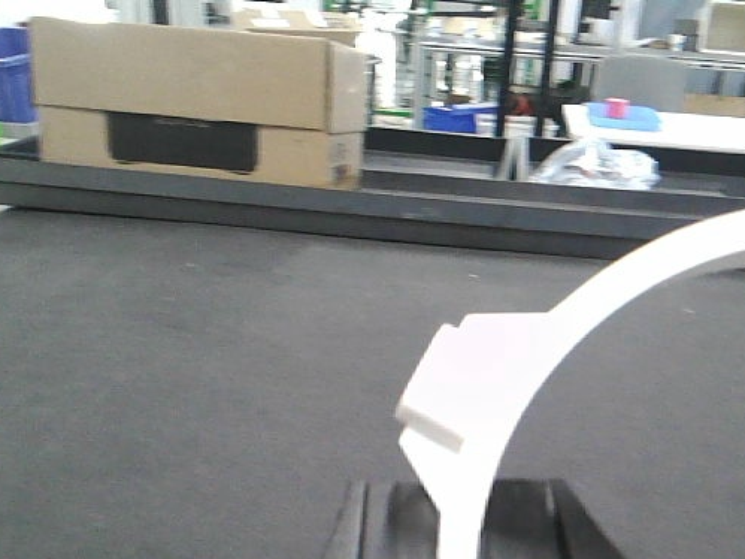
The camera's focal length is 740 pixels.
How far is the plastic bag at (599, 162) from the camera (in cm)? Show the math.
True size ≈ 27.5 cm
Edge pixels: (545, 159), (657, 167)
Apparent size = √((657 - 545)² + (167 - 159)²) = 112 px
Distance = focal length · true size / apparent size = 740 · 27.5 / 112 = 181.7 cm
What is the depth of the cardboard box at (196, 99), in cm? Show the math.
True size ≈ 21.3 cm
Edge pixels: (190, 174), (202, 31)
Apparent size = √((202 - 190)² + (174 - 31)²) = 144 px
Distance = focal length · true size / apparent size = 740 · 21.3 / 144 = 109.5 cm
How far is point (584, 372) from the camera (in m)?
0.821
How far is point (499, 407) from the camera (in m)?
0.118
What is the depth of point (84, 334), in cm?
83.9
